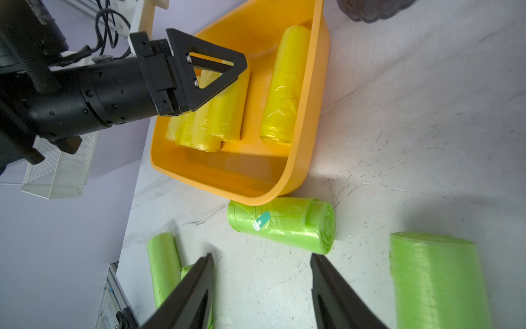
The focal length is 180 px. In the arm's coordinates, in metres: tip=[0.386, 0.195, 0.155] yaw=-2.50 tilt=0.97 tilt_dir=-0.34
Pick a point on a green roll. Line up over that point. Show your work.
Green roll: pixel (281, 225)
Going straight down, the gripper lands at: (342, 243)
Offset right in the picture ~ -0.042 m
Offset up in the picture ~ 0.017 m
Picture right, in the arm's axes = (cos(yaw), sin(yaw)) = (cos(-2.50), sin(-2.50)) = (-0.801, -0.598)
Picture up, in the arm's axes = (-sin(yaw), cos(yaw)) = (0.598, -0.801)
Move = offset right * picture right + offset up * picture up = -0.042 * (-0.801, -0.598) + 0.017 * (0.598, -0.801) = (0.044, 0.011) m
New position = tip + move = (0.386, 0.195) + (0.044, 0.011) = (0.430, 0.206) m
Length of the move = sqrt(0.044**2 + 0.011**2) = 0.045 m
Lined up before the move (within 0.02 m)? 0.045 >= 0.02, so no
